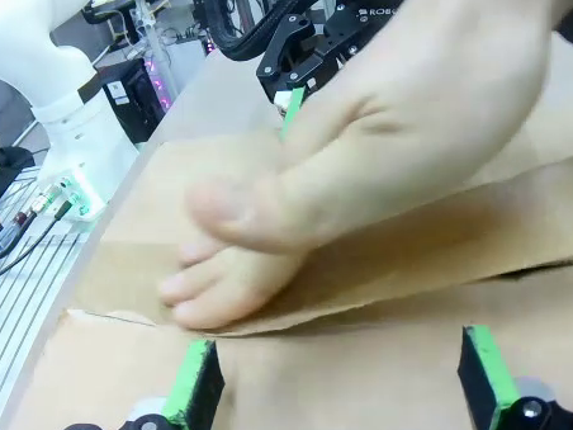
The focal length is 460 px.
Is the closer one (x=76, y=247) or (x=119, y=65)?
(x=76, y=247)

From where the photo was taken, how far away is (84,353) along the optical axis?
0.648ft

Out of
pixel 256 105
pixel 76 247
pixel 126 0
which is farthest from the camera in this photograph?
pixel 126 0

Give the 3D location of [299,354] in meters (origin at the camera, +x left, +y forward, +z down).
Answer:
(-0.005, 0.170, 0.053)

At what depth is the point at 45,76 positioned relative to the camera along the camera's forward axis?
54.3 centimetres

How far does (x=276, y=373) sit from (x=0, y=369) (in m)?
0.54

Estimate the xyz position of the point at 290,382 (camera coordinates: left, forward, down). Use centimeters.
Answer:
(-0.1, 16.1, 6.1)

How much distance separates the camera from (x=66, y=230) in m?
0.69

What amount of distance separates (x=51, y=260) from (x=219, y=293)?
0.57 m

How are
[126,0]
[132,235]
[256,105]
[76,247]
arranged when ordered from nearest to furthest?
[132,235] < [256,105] < [76,247] < [126,0]

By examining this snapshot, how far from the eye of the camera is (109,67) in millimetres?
1997

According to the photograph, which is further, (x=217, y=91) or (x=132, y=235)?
(x=217, y=91)

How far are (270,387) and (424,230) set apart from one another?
0.09 metres

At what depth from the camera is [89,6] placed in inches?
73.74

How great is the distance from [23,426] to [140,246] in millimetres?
115

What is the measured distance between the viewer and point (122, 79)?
74.13 inches

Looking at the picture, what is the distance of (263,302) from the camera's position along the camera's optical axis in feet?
0.62

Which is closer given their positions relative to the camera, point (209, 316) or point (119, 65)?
point (209, 316)

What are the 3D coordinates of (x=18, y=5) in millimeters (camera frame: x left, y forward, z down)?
(344, 473, -262)

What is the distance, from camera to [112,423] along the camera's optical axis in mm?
164

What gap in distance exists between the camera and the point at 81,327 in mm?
210

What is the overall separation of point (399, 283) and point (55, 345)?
0.17m

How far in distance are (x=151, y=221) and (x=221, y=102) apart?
0.35 metres
